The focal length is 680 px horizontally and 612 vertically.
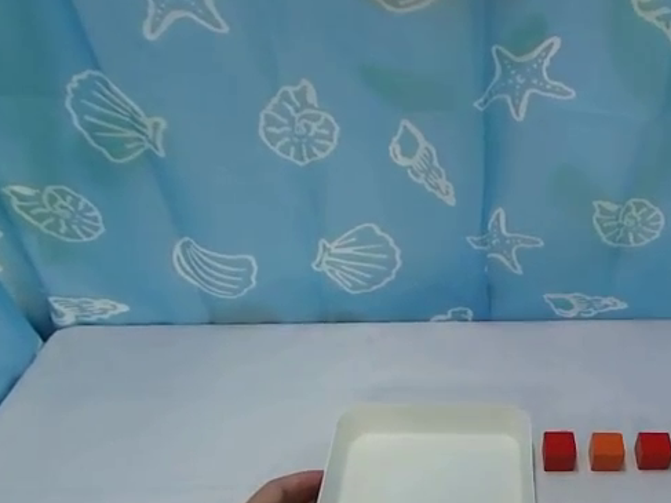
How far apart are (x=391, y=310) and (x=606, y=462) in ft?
1.080

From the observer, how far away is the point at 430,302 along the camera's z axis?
0.826m

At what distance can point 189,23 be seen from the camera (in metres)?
0.644

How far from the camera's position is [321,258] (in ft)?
2.600

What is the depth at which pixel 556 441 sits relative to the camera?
62.3 cm

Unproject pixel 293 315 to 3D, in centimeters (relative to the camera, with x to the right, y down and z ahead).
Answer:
(-4.9, 8.6, 85.8)

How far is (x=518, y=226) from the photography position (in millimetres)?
744

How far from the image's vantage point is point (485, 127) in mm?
671

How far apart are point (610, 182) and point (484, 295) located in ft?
0.709

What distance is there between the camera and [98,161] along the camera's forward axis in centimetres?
75.3

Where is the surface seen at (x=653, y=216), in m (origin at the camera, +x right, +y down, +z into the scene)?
(0.339, -0.047, 0.695)

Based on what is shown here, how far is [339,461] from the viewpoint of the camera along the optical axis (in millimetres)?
646

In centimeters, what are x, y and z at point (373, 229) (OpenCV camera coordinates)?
(4.1, -2.6, 76.6)

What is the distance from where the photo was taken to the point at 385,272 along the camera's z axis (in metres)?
0.797

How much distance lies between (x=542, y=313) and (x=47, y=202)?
0.540 m
